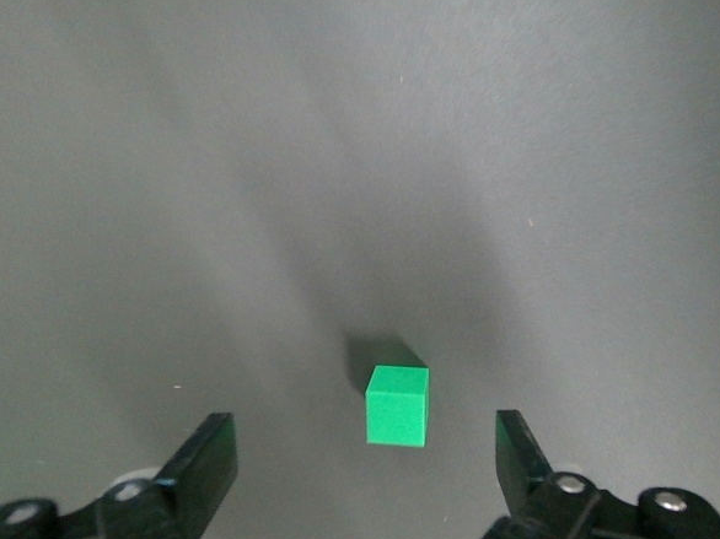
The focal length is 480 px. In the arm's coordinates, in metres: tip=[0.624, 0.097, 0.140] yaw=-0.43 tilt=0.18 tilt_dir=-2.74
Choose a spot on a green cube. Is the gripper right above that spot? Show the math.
Green cube: pixel (397, 392)
Going straight down, the gripper lands at: (408, 314)
Gap right in the picture: about -0.003 m
Gap up in the picture: about -0.037 m
Picture right, in the arm's axes = (cos(yaw), sin(yaw)) = (cos(-0.43), sin(-0.43)) = (0.909, -0.417)
Picture up, in the arm's axes = (-sin(yaw), cos(yaw)) = (0.417, 0.909)
Move = gap right * picture right + gap up * picture up = -0.003 * (0.909, -0.417) + (-0.037) * (0.417, 0.909) = (-0.018, -0.032) m
Goal = tip + move = (0.624, 0.097) + (-0.018, -0.032) = (0.606, 0.065) m
Distance to move = sqrt((-0.018)^2 + (-0.032)^2) = 0.037 m
Lined up (within 0.02 m)? 0.037 >= 0.02, so no
